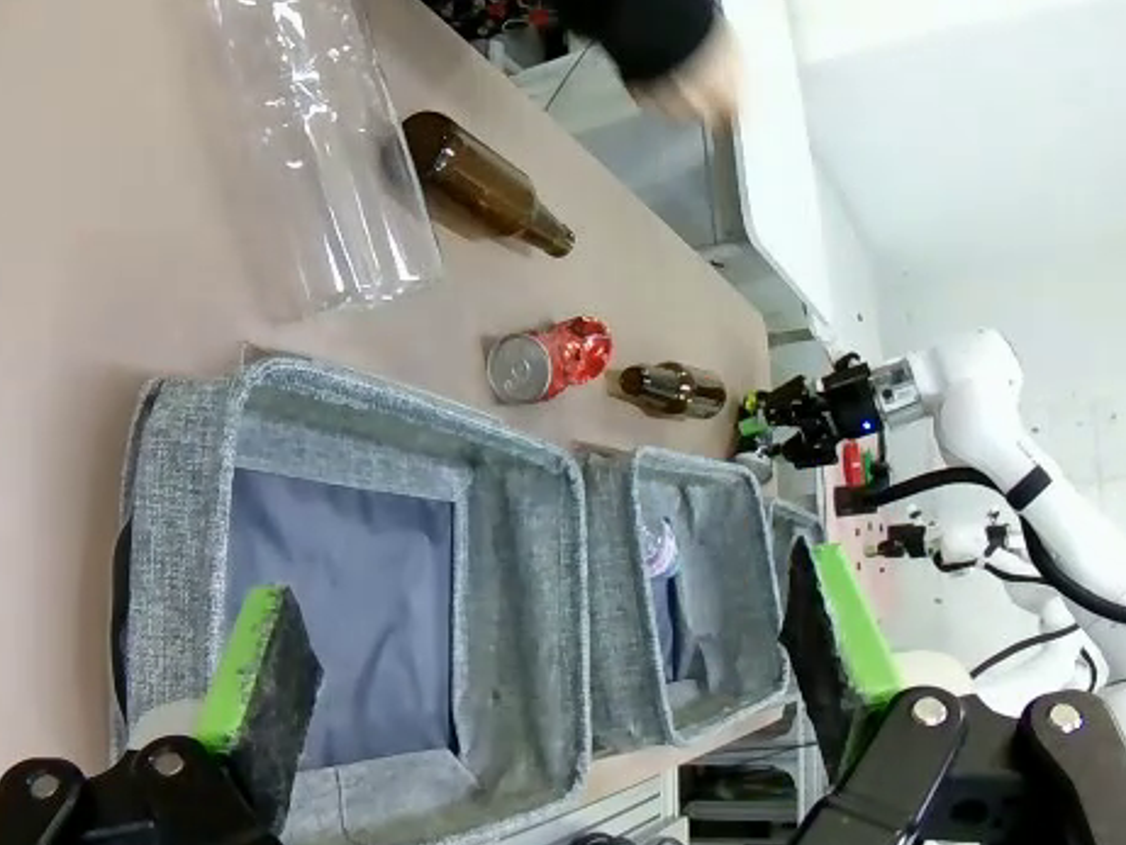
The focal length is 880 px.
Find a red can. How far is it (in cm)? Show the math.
Pixel: (534, 366)
Endpoints: (542, 331), (559, 392)
Size in the image = sqrt((559 - 542)^2 + (392 - 331)^2) = 63 px
Physical size: about 4.5 cm
Distance = focal length * physical size / size in the image = 880 * 4.5 / 63 = 62.9 cm
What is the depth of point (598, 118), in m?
2.460
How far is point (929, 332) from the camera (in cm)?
337.2
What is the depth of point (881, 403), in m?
0.983
